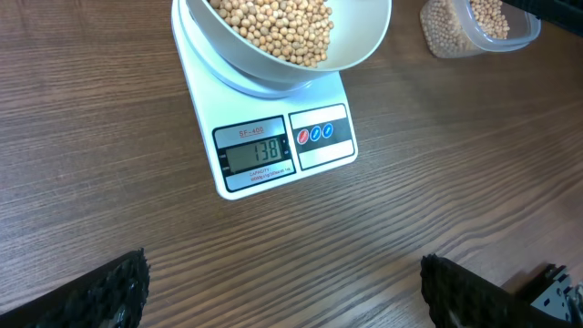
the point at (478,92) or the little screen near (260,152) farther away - the point at (478,92)
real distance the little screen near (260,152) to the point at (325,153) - 7 cm
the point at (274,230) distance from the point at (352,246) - 9 cm
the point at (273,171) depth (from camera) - 27 cm
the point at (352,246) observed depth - 31 cm
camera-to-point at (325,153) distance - 29 cm
